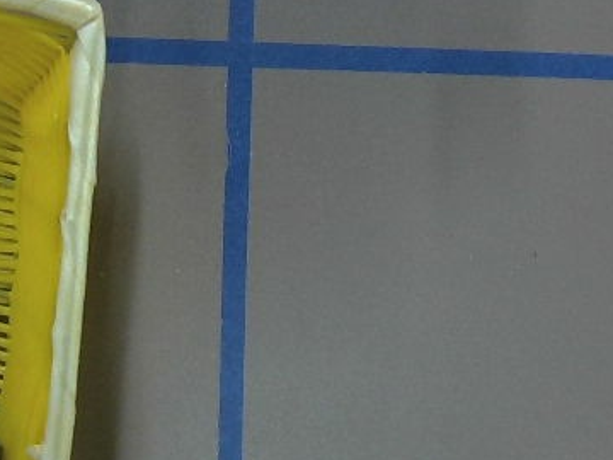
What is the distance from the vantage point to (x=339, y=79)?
321mm

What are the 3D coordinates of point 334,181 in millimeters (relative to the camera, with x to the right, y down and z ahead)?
(11, -20, 323)

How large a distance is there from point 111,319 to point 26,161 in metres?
0.071

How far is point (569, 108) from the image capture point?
1.077 ft

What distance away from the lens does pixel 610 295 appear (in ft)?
1.091

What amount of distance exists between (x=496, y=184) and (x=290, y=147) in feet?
0.284

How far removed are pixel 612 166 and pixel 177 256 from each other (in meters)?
0.184

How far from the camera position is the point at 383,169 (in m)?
0.324

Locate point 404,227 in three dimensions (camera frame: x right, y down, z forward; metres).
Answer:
(0.040, -0.001, 0.326)

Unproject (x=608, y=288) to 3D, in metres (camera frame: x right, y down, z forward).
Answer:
(0.127, 0.025, 0.332)

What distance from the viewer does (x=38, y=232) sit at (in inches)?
10.77

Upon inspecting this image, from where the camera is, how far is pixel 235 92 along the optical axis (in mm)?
318

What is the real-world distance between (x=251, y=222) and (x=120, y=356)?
0.077 m

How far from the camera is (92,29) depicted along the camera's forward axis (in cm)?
23.9

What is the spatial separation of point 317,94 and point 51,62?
0.108 m

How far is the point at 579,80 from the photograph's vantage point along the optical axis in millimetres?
328

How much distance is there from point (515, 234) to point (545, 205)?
0.017 metres

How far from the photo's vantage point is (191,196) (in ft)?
1.045
